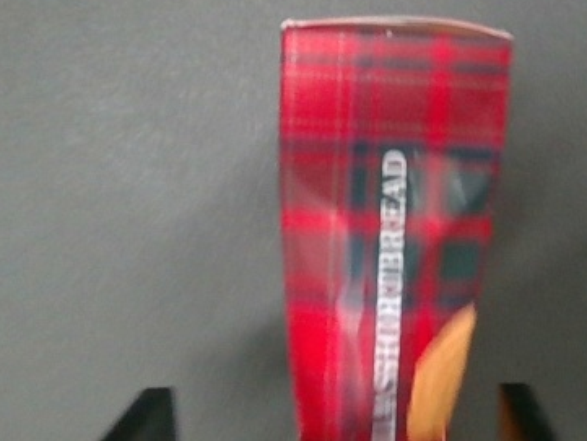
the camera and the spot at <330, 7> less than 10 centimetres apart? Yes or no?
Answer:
No.
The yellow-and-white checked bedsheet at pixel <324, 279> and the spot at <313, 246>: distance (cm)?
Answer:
Yellow-and-white checked bedsheet not found.
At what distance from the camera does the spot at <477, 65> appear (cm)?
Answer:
10.7 centimetres.
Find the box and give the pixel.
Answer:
<391, 282>
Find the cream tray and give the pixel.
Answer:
No cream tray in this image.
